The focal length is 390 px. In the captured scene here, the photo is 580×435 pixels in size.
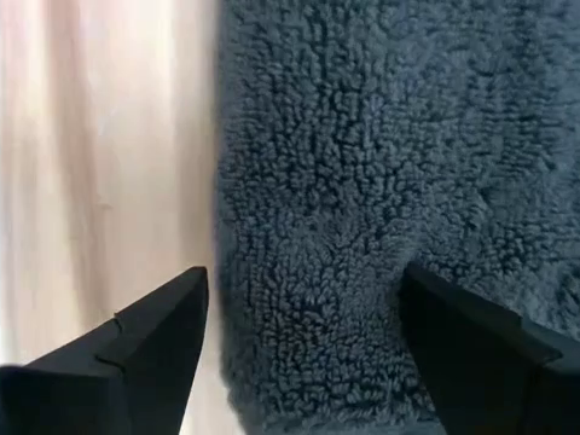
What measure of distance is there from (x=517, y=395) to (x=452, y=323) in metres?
0.02

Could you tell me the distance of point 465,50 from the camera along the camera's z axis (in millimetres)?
109

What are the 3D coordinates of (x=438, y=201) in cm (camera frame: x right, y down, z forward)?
(4.2, -0.5, 11.3)

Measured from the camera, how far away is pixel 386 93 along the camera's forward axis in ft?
0.35

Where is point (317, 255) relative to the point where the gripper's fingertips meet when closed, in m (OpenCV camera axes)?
(0.003, -0.008, 0.000)

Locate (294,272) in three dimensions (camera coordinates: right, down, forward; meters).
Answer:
(0.001, 0.015, 0.110)

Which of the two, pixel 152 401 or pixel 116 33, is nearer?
pixel 152 401

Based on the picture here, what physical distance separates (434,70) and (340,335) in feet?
0.26

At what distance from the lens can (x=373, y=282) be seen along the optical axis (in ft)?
0.37

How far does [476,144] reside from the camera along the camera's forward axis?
0.11 metres

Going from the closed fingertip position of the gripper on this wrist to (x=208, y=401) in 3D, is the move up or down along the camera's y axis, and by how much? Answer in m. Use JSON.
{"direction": "down", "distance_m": 0.043}

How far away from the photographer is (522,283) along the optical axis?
11.9cm

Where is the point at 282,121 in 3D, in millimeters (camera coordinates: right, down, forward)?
(-2, -26, 106)

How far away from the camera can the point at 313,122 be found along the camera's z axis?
0.11 metres

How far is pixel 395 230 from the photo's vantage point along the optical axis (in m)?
0.11

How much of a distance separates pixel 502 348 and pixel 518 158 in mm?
68

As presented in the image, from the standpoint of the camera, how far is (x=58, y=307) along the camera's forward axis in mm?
122

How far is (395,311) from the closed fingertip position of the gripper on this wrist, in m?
0.03

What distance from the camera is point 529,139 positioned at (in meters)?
0.12

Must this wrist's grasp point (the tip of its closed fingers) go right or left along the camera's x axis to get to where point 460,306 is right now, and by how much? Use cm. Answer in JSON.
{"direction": "right", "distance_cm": 3.0}

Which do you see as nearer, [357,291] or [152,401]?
[152,401]

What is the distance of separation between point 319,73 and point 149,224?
0.07m

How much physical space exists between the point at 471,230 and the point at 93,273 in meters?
0.12

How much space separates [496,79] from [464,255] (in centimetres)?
5.0
